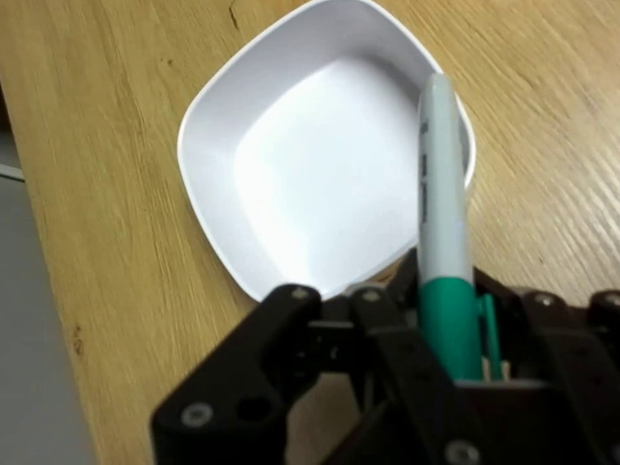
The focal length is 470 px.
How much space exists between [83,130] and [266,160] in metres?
0.20

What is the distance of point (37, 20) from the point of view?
508 millimetres

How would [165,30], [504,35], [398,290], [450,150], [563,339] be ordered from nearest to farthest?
[563,339] < [398,290] < [450,150] < [504,35] < [165,30]

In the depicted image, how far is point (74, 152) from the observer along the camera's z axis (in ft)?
1.50

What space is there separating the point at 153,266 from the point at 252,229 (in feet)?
0.33

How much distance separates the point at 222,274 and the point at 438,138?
0.24 metres

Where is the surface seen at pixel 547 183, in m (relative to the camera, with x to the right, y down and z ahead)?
(0.147, -0.030, 0.288)

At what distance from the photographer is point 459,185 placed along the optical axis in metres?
0.16

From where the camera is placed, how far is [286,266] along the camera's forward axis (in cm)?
35.0

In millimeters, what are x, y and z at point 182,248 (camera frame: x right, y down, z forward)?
(-103, 13, 390)

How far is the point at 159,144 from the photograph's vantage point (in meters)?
0.42

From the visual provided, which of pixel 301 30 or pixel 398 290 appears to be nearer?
pixel 398 290

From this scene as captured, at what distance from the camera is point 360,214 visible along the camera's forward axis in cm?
33.4

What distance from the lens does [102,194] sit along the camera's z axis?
43.4 cm

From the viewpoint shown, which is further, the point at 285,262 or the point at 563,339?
the point at 285,262

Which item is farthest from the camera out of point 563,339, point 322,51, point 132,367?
point 132,367

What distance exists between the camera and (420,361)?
8.9 cm

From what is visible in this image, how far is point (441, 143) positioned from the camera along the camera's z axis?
170 mm

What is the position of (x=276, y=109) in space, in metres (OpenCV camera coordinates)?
(-0.026, -0.096, 0.371)

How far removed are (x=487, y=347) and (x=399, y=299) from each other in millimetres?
28

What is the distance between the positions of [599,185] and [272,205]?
21.9 centimetres

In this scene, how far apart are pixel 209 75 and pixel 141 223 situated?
13.8 cm
